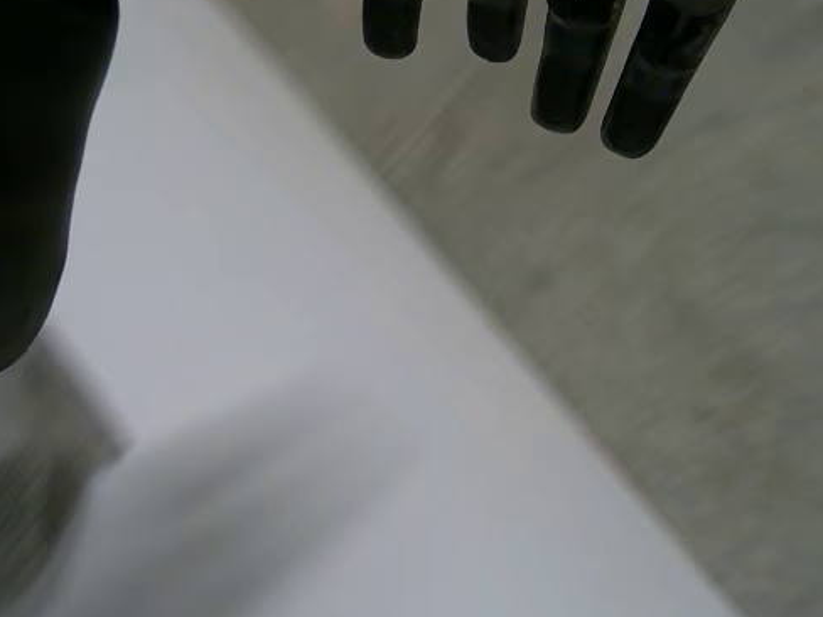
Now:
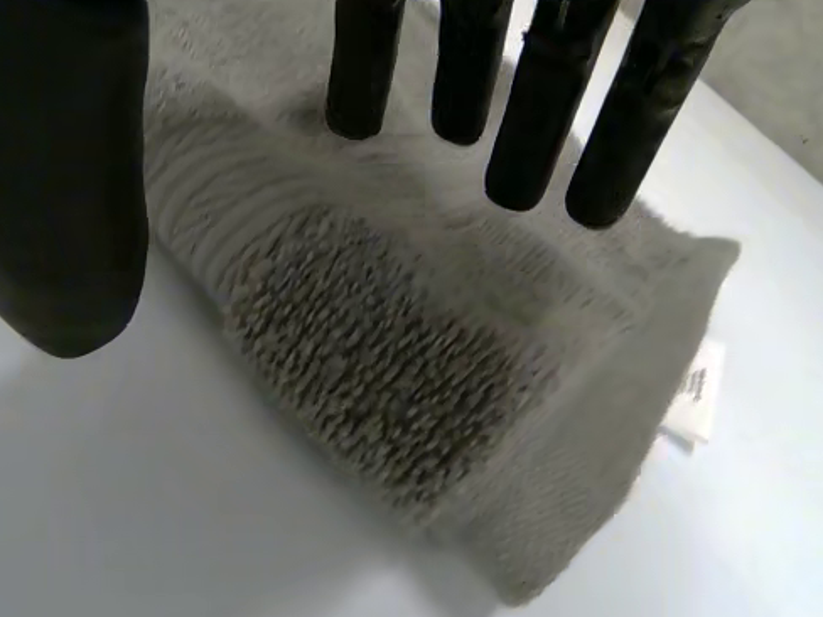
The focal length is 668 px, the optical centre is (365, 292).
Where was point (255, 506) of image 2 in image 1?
out of view
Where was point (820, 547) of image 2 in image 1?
out of view
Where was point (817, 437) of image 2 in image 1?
out of view
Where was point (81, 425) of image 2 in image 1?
out of view
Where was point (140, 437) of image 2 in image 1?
out of view
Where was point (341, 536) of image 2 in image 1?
out of view
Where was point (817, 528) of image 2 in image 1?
out of view
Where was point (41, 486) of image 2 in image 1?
out of view
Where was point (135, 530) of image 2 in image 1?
out of view
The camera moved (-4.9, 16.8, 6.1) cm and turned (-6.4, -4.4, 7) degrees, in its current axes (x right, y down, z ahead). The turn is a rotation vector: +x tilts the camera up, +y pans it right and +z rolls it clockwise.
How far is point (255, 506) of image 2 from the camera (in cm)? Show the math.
Same point in image 1: out of view, so can't triangulate
Depth ≈ 22.1 cm
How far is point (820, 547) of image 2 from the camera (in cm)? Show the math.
Same point in image 1: out of view, so can't triangulate
Depth ≈ 30.5 cm
